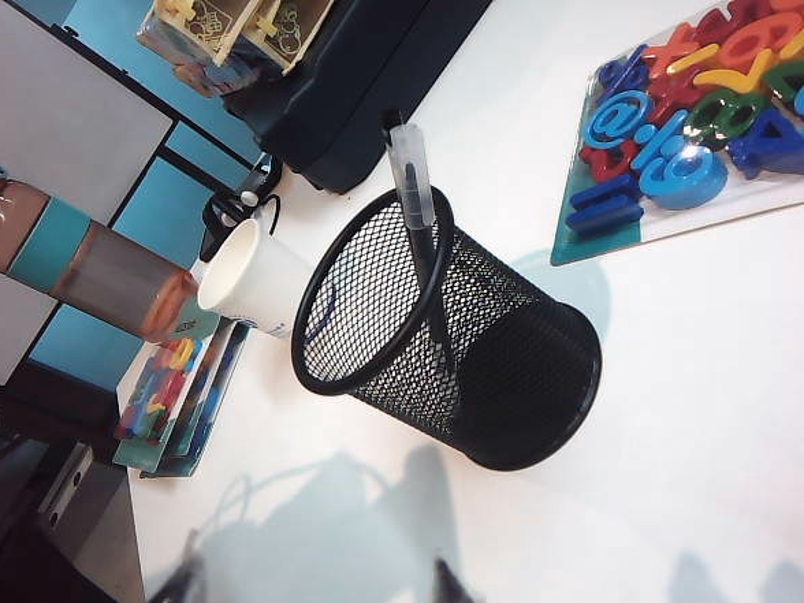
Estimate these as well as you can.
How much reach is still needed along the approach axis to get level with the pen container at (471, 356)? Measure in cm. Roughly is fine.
13 cm.
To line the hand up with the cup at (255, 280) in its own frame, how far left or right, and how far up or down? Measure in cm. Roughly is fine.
The alignment correction needed for the cup at (255, 280) in the end effector's frame is 7 cm to the left and 10 cm down.
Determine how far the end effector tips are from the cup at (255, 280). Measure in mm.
Estimated at 322 mm.
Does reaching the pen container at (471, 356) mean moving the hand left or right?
The pen container at (471, 356)? right.
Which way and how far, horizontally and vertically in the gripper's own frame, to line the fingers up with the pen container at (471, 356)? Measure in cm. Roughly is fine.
Go 4 cm to the right and 5 cm down.
